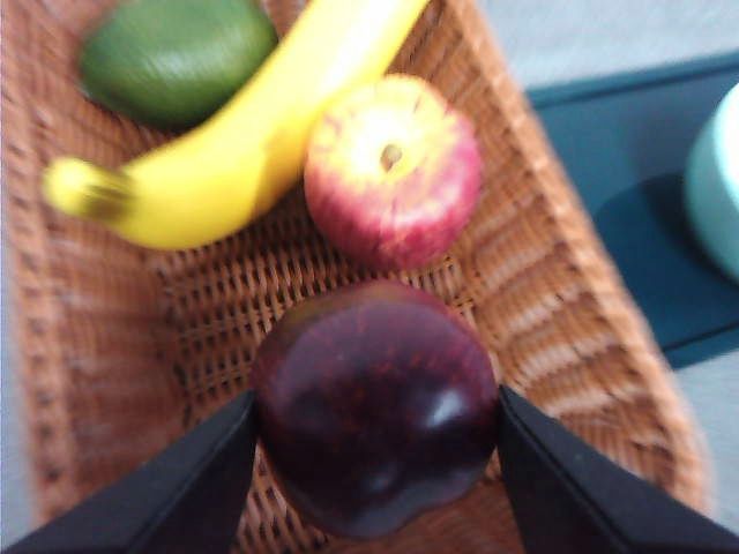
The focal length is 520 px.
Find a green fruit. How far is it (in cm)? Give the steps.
Position in the image: (177, 55)
Edges: (77, 65), (260, 65)
Apparent size = 260 - 77 = 183 px
True size ~ 7.7 cm
Depth = focal length * true size / apparent size = 520 * 7.7 / 183 = 21.9 cm
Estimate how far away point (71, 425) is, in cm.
15.6
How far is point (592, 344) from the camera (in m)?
0.189
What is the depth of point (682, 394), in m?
0.243
